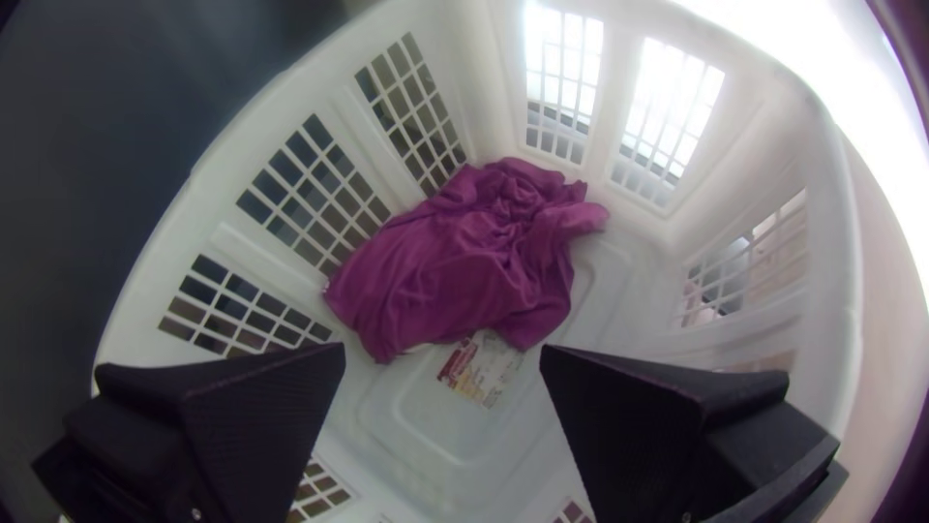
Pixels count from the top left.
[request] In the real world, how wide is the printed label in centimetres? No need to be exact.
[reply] 6 cm
